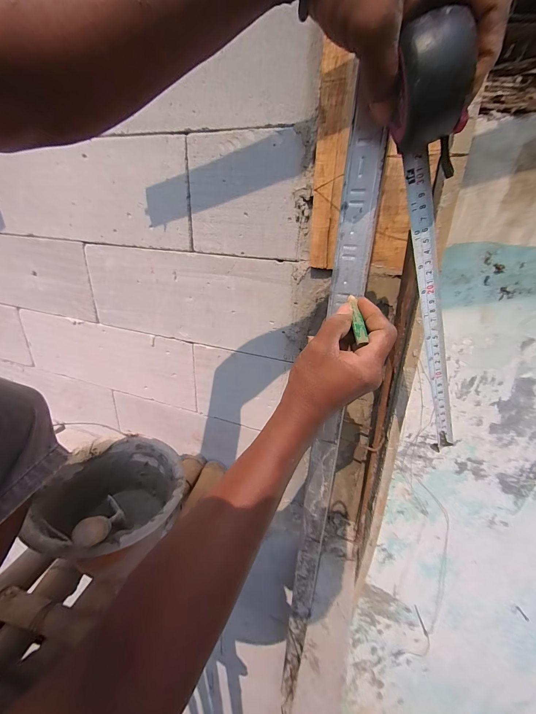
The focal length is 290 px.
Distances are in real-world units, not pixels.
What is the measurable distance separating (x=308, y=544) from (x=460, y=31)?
0.59m

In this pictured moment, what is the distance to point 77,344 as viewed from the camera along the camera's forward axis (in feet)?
2.71

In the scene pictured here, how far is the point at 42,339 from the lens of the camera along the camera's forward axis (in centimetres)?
87.8

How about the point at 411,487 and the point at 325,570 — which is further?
the point at 411,487

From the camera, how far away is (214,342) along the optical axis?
654 mm

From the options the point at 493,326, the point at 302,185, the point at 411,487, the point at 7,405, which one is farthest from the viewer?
the point at 411,487

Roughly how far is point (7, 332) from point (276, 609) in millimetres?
1205

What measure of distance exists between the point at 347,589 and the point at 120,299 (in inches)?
32.26

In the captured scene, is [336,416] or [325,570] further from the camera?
[325,570]

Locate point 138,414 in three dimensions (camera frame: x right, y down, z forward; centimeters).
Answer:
(-38.1, 17.1, 84.6)

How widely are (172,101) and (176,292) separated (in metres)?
0.34

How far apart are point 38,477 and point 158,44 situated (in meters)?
0.42

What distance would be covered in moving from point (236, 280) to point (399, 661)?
1.45 metres

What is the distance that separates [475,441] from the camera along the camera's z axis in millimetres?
611

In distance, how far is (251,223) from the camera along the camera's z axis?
52.7 centimetres

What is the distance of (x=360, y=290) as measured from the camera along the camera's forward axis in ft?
0.99

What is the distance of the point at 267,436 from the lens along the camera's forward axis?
0.26 metres

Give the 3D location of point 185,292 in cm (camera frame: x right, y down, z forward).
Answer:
(-18.2, -14.2, 63.2)

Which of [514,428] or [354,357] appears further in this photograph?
[514,428]

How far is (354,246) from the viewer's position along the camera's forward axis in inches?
11.20

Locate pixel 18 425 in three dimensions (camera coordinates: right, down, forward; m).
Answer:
(-0.275, 0.076, 0.316)

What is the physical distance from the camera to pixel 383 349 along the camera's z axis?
25.0cm

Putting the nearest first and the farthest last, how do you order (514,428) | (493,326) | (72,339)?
(493,326) < (514,428) < (72,339)
